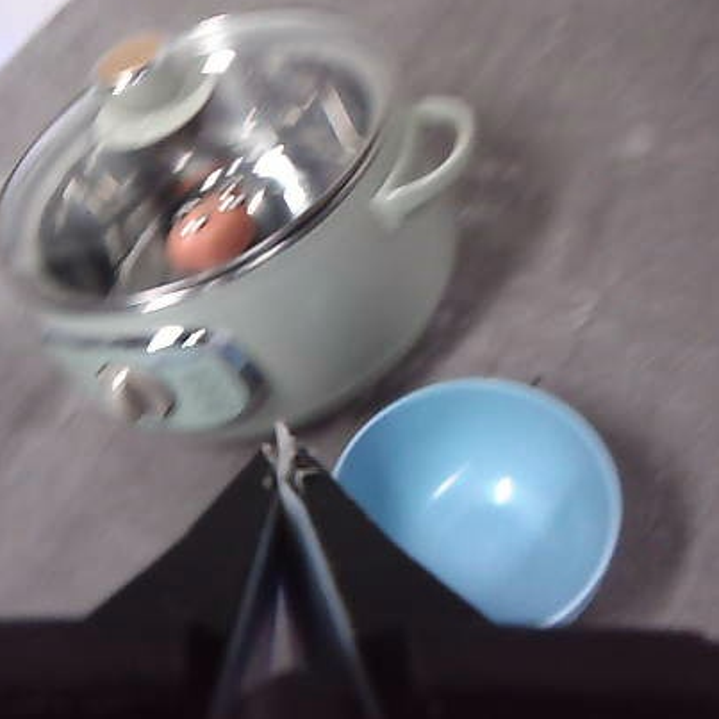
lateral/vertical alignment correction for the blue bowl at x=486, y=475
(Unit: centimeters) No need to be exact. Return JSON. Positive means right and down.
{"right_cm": 10, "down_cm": 14}
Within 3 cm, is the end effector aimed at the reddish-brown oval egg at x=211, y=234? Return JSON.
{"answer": false}
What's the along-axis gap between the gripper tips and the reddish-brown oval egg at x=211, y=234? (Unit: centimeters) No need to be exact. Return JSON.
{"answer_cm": 34}
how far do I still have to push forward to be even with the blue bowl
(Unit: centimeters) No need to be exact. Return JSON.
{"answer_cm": 21}
